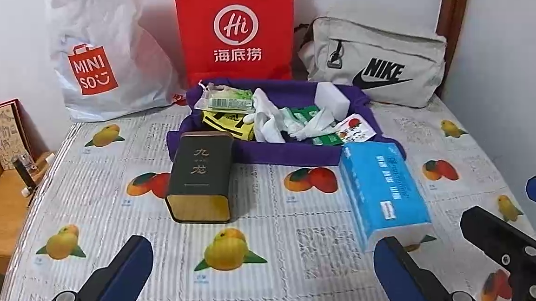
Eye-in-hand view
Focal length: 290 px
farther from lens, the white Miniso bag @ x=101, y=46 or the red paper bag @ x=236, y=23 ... The red paper bag.
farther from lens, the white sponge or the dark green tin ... The white sponge.
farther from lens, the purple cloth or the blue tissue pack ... The purple cloth.
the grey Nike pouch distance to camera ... 55.3 cm.
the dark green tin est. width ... 7.8 cm.
